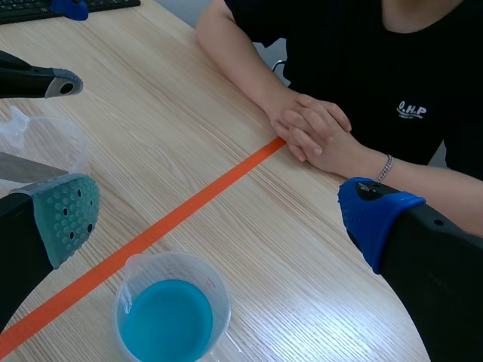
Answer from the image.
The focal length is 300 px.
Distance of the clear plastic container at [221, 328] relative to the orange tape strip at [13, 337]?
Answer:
Around 7.5 in
